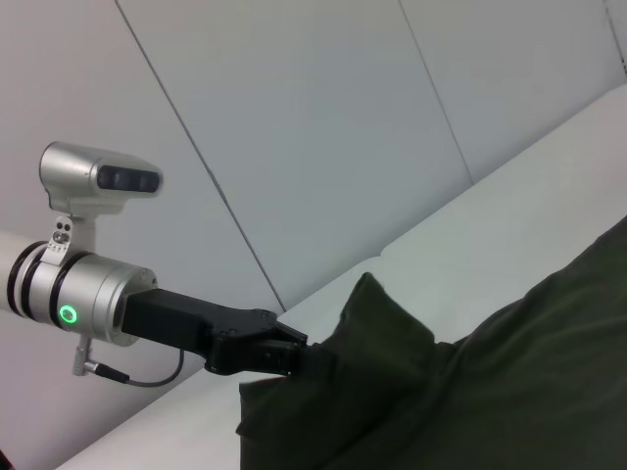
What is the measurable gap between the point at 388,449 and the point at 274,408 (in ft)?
0.298

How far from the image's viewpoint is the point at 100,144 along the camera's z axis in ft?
2.406

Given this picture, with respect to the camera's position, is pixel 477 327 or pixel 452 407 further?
pixel 477 327

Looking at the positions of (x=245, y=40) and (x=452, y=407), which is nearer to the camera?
(x=452, y=407)

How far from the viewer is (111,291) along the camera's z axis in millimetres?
435

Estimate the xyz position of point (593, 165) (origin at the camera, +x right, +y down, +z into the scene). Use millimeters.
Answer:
(368, -96, 805)

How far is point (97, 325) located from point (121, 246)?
13.55 inches

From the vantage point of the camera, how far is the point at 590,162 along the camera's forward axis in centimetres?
82.6

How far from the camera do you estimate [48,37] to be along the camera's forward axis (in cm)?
69.3

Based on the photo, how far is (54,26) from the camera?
0.694 m

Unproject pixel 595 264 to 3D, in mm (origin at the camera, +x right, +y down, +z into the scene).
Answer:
(260, 26, 565)

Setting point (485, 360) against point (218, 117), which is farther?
point (218, 117)

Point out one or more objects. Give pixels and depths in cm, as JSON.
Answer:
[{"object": "table", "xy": [508, 215], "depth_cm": 78.7}]

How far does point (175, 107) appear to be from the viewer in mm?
768

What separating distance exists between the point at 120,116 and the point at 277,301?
0.331 meters

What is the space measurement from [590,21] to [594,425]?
0.879 m

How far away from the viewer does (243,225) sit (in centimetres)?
83.1

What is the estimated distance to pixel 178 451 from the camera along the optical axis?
0.625 meters
